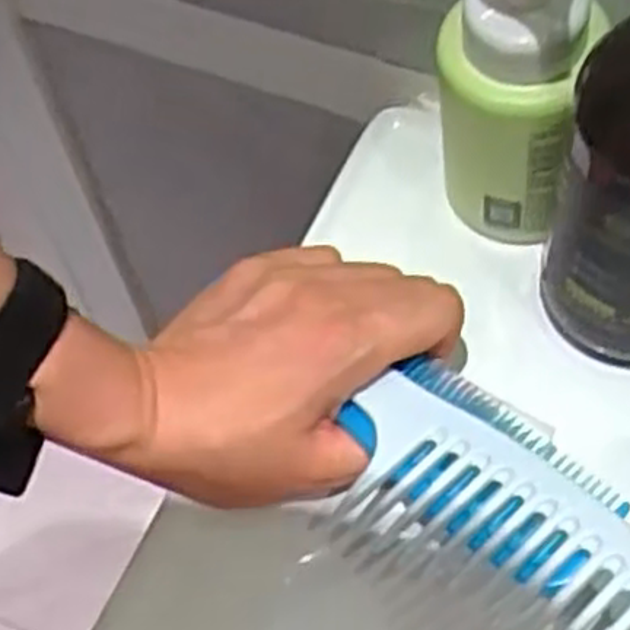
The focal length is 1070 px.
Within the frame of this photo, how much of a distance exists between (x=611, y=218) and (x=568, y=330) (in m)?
0.081

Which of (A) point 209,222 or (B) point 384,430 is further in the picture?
(A) point 209,222

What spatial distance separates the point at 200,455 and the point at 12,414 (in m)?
0.067

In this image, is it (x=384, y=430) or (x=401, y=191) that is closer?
(x=384, y=430)

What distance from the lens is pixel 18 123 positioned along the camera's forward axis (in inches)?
27.34

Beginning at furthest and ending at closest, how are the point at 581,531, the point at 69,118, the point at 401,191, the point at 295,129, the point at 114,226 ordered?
the point at 114,226 > the point at 69,118 > the point at 295,129 > the point at 401,191 > the point at 581,531

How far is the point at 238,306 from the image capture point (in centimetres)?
40.8

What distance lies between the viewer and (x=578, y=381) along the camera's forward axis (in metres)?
0.439

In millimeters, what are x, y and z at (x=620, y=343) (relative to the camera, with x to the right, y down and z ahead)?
(119, 11, 410)

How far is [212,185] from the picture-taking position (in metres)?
0.669

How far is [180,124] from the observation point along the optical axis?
617 millimetres

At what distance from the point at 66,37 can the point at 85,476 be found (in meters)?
0.757

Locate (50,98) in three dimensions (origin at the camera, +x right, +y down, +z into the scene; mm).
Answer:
(-156, -128, 648)

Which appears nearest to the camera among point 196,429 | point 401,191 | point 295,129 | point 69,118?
point 196,429

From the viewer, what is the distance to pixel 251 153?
622 millimetres

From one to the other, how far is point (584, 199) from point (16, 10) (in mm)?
352

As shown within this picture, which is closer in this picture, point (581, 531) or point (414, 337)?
point (581, 531)

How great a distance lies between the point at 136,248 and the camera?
0.760 meters

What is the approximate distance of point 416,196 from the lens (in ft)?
1.564

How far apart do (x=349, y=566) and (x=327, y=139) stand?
0.837 feet

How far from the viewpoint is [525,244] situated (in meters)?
0.456

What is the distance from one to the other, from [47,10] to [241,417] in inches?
11.43

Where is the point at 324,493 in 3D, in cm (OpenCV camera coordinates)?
(0.4, 6.9, 41.1)
